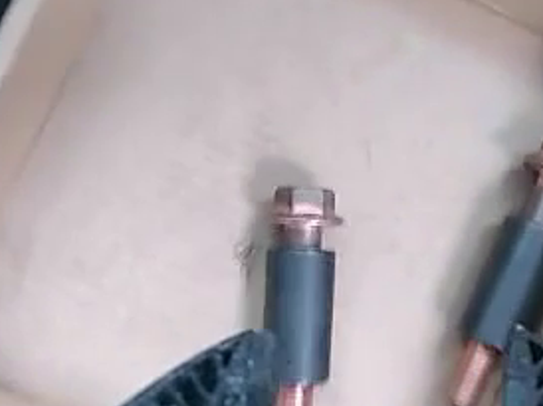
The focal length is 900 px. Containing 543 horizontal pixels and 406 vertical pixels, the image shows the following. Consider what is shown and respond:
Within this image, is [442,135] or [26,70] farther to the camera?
[442,135]

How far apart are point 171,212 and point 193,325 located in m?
0.031

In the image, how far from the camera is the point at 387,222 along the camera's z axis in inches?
9.60

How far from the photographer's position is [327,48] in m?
0.246

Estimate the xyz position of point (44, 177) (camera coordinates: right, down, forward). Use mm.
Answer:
(-60, -7, 241)

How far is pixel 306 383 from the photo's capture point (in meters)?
0.228

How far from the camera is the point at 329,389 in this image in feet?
0.791

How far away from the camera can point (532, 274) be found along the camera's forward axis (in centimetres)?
22.9

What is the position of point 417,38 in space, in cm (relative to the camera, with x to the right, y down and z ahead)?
(4.0, -4.5, 24.7)

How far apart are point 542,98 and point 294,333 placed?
95 millimetres

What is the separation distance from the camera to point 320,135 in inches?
9.62

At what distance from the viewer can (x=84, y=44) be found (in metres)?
0.239

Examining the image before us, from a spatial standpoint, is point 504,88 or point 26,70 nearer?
point 26,70

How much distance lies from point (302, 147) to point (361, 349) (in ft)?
0.188

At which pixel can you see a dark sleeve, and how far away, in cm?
[302,319], 22.7 cm

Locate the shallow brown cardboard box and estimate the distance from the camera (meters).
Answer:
(24, 78), 0.212 meters

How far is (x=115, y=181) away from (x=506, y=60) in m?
0.112

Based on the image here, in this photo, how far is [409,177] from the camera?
0.245m

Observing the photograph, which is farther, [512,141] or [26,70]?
[512,141]
